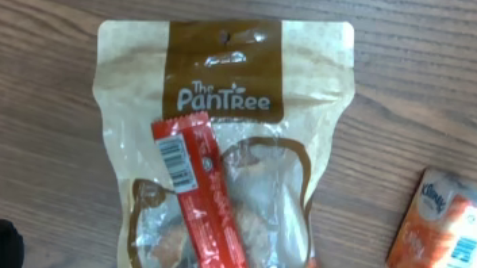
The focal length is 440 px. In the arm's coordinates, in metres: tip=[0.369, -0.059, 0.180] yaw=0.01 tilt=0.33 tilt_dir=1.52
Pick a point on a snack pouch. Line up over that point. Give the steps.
Snack pouch: at (218, 68)
Spot straight below the gripper: (240, 112)
Gap right in the picture ≈ -0.013 m
Gap up in the picture ≈ 0.024 m
Picture right, in the arm's axes = (cos(yaw), sin(yaw)) = (cos(0.01), sin(0.01)) = (1.000, 0.010)
Picture up, in the arm's axes = (-sin(yaw), cos(yaw)) = (-0.010, 1.000)
Move = gap right × picture right + gap up × picture up = -0.013 × (1.000, 0.010) + 0.024 × (-0.010, 1.000) = (-0.013, 0.024) m
Goal = tip + move = (0.369, -0.059) + (-0.013, 0.024) = (0.356, -0.035) m
Length of the move = √((-0.013)² + 0.024²) = 0.027 m
Lined up before the move (within 0.02 m)? 0.027 ≥ 0.02, so no
